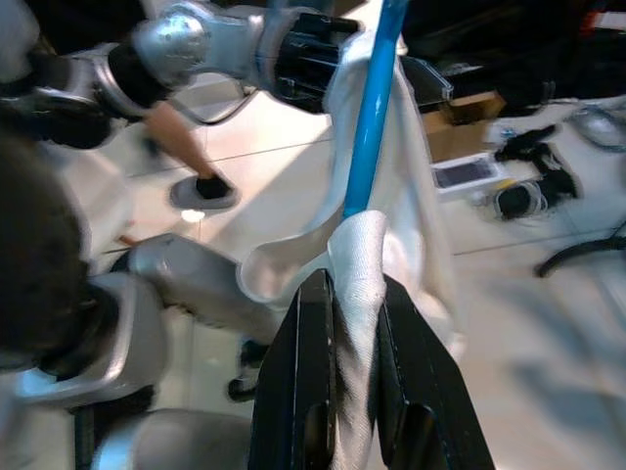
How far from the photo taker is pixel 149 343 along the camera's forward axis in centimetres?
37.8

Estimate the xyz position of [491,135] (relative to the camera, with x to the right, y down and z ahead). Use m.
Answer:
(0.549, -0.288, 1.205)

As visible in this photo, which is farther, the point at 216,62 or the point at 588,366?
the point at 588,366

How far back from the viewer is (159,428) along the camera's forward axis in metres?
0.326

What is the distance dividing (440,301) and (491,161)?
1145mm

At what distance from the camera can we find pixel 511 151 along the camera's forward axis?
3.817 feet

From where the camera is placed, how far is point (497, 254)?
104.5 centimetres

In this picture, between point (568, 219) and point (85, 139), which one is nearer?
point (85, 139)

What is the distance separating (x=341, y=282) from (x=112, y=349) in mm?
323

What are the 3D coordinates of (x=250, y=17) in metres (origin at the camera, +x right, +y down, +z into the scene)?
(-0.043, -0.154, 0.287)

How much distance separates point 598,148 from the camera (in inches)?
45.93

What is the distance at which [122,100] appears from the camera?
329 mm

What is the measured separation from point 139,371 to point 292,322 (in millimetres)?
340

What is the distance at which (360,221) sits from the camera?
0.309ft

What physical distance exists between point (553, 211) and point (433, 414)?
3.951 ft

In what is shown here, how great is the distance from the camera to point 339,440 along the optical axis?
0.241 feet

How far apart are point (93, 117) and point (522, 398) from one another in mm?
959

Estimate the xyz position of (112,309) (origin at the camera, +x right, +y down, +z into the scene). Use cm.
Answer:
(-17.7, 7.1, 35.5)

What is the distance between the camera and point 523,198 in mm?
1066

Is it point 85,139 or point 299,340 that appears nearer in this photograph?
point 299,340

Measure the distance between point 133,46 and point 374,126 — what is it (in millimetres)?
285

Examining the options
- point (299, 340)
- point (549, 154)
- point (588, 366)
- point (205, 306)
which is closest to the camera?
point (299, 340)

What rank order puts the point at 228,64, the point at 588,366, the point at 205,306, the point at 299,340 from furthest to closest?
the point at 588,366 > the point at 205,306 > the point at 228,64 > the point at 299,340
